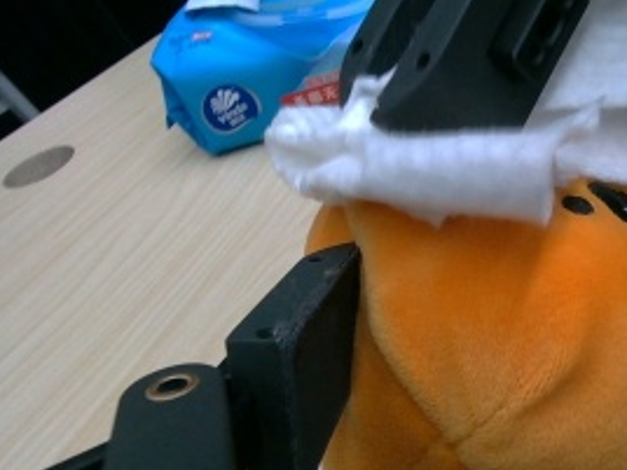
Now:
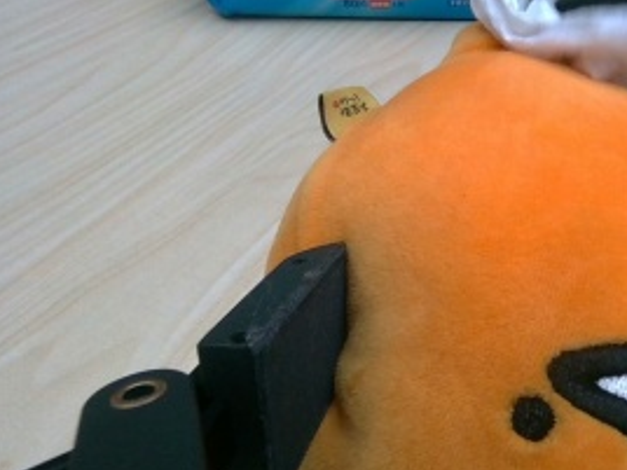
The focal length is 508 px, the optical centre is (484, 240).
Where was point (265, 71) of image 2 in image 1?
[252, 198]
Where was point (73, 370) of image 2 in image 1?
out of view
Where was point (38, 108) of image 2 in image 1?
[76, 285]
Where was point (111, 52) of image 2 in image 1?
[128, 216]
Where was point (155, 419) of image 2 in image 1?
on the gripper
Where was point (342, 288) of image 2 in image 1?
on the gripper
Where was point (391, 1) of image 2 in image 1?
hidden
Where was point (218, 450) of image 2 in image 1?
on the gripper
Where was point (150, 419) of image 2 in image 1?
on the gripper
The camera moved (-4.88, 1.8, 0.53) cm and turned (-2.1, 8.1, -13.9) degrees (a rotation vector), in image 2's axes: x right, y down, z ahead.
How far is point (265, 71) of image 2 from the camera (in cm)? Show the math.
Match in image 1: (252, 198)
Lens distortion: small
With the camera's turn undone = (252, 198) rotated by (2.1, -8.1, 13.9) degrees = (179, 107)
Disparity in x = 179 − 265 = -86 px
Pixels from centre = 179 − 484 = -305 px
Depth = (focal length × move right − pixels from centre × move ahead) ÷ disparity = (508 × (-4.88) − (-305) × 0.53) ÷ (-86) = (-2479.04 − (-161.65)) ÷ (-86) = -2317.39 ÷ (-86) = 26.9 cm
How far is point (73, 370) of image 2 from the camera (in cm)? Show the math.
Match in image 1: out of view, so can't triangulate
Depth ≈ 15.2 cm
